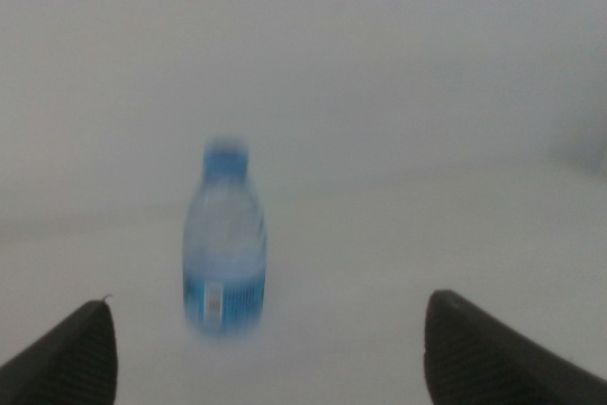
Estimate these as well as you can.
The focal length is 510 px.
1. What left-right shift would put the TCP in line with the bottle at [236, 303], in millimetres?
17mm left.
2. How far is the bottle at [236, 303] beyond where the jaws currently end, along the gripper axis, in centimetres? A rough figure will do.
~24cm.
